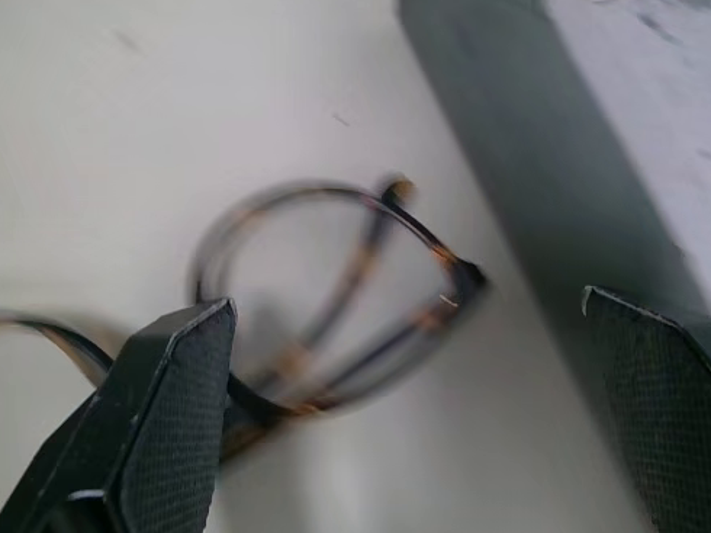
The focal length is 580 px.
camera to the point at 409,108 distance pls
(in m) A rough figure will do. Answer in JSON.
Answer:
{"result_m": 0.16}
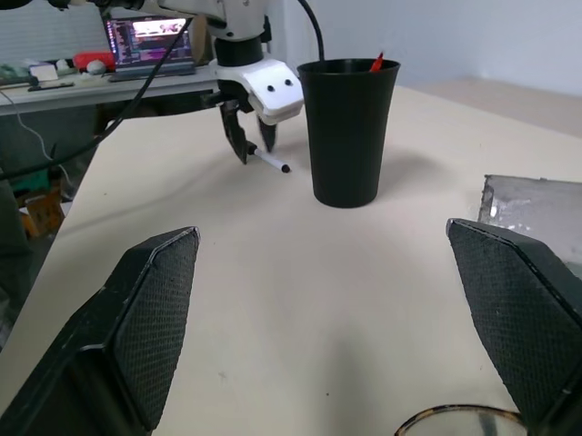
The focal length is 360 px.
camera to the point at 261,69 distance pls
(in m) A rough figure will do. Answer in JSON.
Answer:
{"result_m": 0.35}
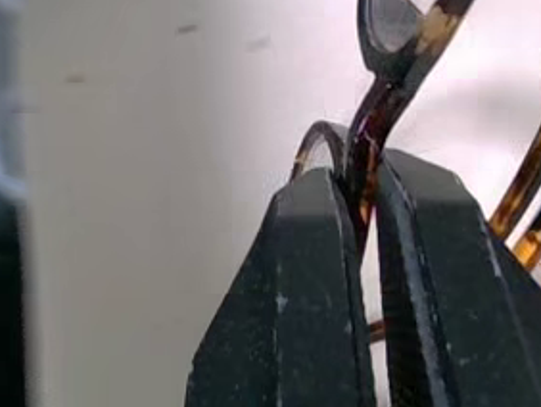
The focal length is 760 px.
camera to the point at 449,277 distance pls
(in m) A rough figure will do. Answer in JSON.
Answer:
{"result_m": 0.07}
